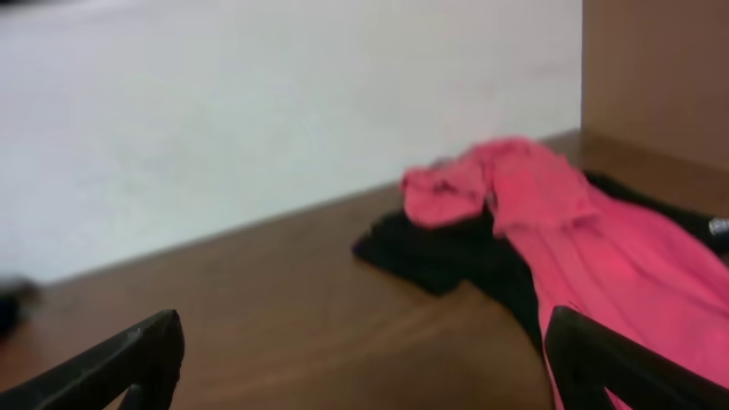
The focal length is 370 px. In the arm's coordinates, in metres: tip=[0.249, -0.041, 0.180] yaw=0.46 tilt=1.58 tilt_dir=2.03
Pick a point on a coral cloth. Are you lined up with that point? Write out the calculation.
Coral cloth: at (621, 267)
Spot straight below the gripper: below the picture
Gap right in the picture ≈ 0.195 m
Gap up in the picture ≈ 0.205 m
Picture right, in the arm's axes = (cos(yaw), sin(yaw)) = (cos(0.46), sin(0.46)) = (0.896, 0.444)
Picture up, in the arm's axes = (-sin(yaw), cos(yaw)) = (-0.444, 0.896)
Move = gap right · picture right + gap up · picture up = 0.195 · (0.896, 0.444) + 0.205 · (-0.444, 0.896) = (0.084, 0.270) m
New position = tip + move = (0.249, -0.041) + (0.084, 0.270) = (0.333, 0.229) m
Length of the move = √(0.084² + 0.270²) = 0.283 m
Lined up (within 0.02 m)? 0.283 ≥ 0.02, so no
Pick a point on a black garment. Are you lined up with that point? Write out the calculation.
Black garment: at (444, 255)
Spot straight below the gripper: below the picture
Gap right in the picture ≈ 0.051 m
Gap up in the picture ≈ 0.275 m
Picture right, in the arm's axes = (cos(yaw), sin(yaw)) = (cos(0.46), sin(0.46)) = (0.896, 0.444)
Picture up, in the arm's axes = (-sin(yaw), cos(yaw)) = (-0.444, 0.896)
Move = gap right · picture right + gap up · picture up = 0.051 · (0.896, 0.444) + 0.275 · (-0.444, 0.896) = (-0.076, 0.269) m
New position = tip + move = (0.249, -0.041) + (-0.076, 0.269) = (0.173, 0.228) m
Length of the move = √((-0.076)² + 0.269²) = 0.280 m
Lined up (within 0.02 m)? 0.280 ≥ 0.02, so no
